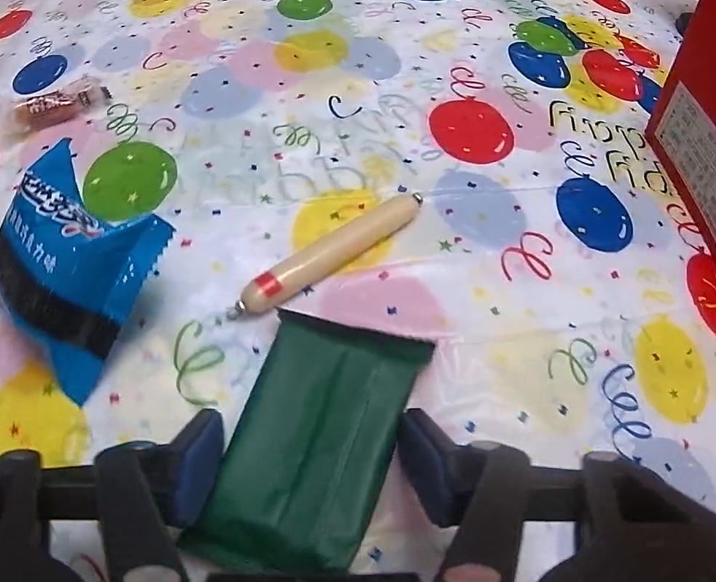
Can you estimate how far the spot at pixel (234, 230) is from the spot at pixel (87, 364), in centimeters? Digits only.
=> 7.8
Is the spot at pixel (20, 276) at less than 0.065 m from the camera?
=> no
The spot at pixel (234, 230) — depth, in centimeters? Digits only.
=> 20.8
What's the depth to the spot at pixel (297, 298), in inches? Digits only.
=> 7.6
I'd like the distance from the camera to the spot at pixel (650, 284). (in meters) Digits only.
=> 0.208
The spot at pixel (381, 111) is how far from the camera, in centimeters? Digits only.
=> 25.9
